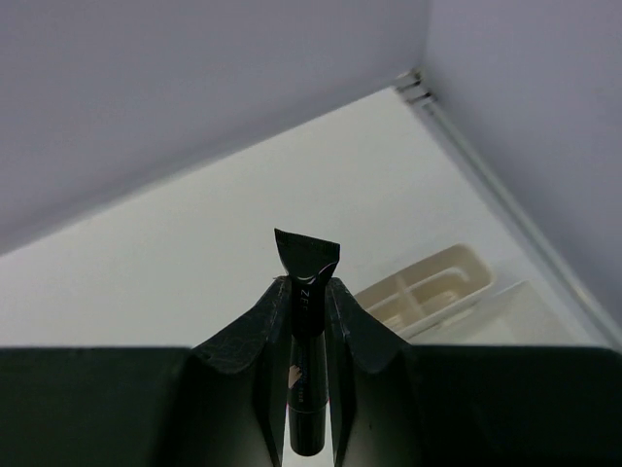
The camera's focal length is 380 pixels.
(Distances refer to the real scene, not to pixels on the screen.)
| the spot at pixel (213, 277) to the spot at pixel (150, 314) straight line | 9cm. |
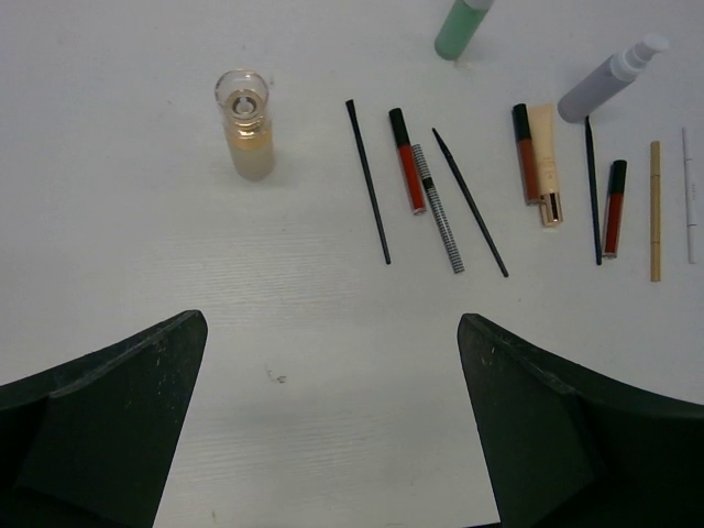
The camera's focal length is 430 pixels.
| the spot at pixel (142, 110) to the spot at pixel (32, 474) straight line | 38cm. |
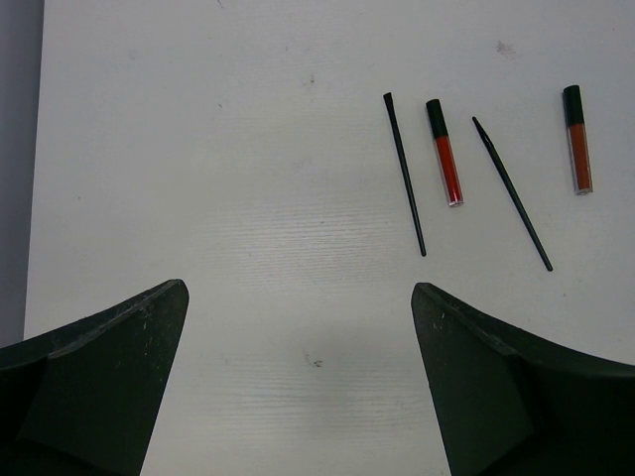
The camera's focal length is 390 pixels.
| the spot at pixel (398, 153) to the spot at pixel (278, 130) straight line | 12cm. |
